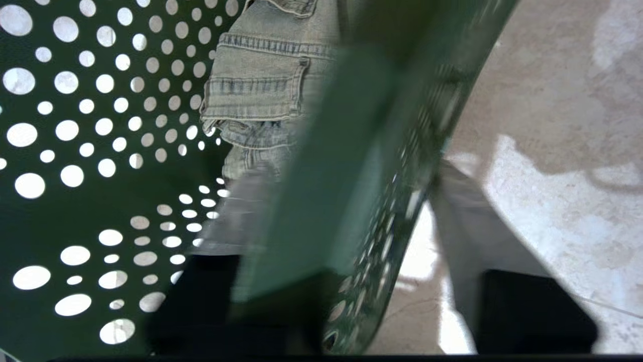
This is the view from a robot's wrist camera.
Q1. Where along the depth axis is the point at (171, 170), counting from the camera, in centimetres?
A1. Roughly 36.6 centimetres

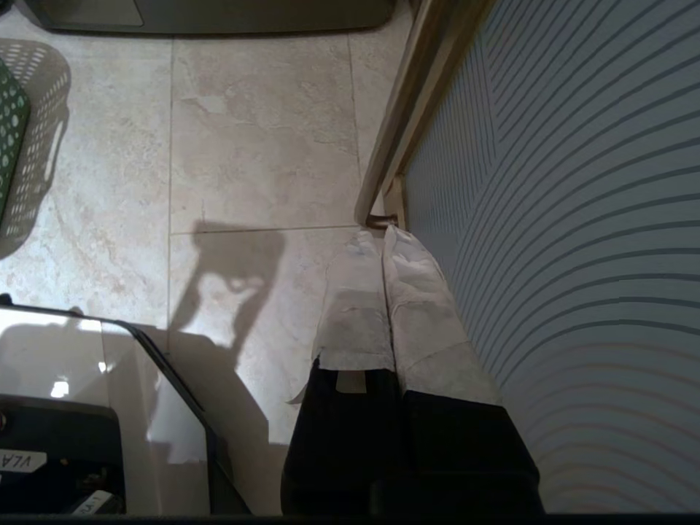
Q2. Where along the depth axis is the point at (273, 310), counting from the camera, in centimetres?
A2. Roughly 79.0 centimetres

